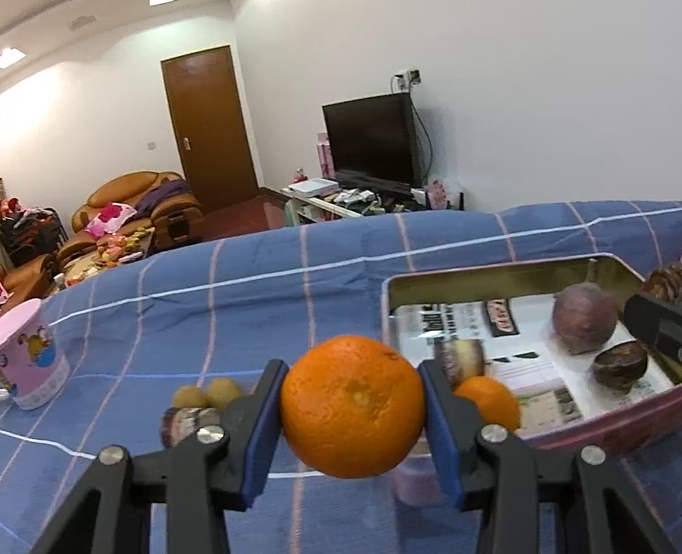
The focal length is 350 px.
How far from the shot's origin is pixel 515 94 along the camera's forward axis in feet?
3.32

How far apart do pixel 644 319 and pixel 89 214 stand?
4066 mm

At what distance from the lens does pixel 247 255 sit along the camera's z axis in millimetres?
313

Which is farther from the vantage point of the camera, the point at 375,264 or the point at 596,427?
the point at 375,264

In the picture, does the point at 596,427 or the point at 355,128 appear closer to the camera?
the point at 596,427

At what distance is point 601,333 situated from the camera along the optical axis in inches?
7.03

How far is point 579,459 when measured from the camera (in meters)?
0.06

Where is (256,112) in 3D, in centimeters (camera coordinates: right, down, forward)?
(-101.4, -194.7, 368.0)

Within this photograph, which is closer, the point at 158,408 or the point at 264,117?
the point at 158,408

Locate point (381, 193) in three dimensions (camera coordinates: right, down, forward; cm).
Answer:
(20.3, -42.2, 169.2)

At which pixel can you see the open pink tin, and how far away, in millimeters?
[497,273], 242 millimeters

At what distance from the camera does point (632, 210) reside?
0.26m

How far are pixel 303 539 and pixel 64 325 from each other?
0.39m

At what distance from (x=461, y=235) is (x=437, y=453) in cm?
23.3

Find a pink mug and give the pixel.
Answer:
(22, 359)

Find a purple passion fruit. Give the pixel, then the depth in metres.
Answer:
[584,320], 0.182 metres

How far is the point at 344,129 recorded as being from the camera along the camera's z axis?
1.84 m

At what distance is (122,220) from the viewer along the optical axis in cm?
282.2

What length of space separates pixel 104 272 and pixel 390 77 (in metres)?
1.68

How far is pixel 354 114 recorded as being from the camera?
1704 mm
